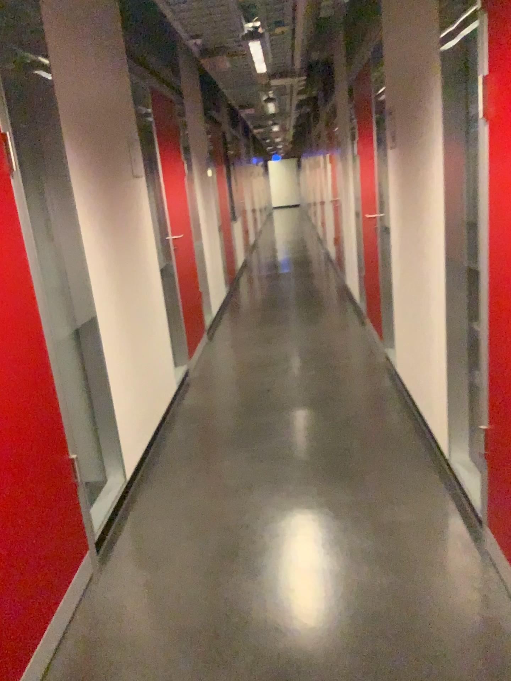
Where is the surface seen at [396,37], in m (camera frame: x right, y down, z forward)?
(0.70, -1.46, 2.81)

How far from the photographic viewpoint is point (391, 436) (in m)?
3.04

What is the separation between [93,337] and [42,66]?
111 cm

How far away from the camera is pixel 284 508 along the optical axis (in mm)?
2494

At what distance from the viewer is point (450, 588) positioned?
193cm

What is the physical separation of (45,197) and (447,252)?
65.6 inches

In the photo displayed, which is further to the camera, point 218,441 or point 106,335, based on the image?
point 218,441

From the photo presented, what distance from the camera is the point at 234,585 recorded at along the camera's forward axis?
2.05m

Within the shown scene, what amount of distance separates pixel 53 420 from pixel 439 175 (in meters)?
1.75

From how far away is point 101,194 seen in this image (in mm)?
2709

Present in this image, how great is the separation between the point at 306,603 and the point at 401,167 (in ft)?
7.12

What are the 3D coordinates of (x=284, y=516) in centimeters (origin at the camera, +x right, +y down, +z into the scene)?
(13, 78, 243)

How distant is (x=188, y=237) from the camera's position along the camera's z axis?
482 cm

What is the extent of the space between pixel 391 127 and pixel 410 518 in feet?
6.84

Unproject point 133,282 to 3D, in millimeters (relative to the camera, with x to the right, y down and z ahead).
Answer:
(-668, -281, 3141)

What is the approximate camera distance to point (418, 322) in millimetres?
2949

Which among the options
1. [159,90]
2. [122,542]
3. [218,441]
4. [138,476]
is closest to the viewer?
[122,542]

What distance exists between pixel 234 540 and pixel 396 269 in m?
1.92

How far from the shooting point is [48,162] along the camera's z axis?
229cm

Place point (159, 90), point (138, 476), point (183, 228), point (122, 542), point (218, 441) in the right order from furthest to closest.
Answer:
1. point (183, 228)
2. point (159, 90)
3. point (218, 441)
4. point (138, 476)
5. point (122, 542)

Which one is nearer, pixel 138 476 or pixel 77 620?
pixel 77 620

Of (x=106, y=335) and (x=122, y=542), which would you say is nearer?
(x=122, y=542)

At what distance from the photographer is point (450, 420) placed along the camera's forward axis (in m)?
2.54
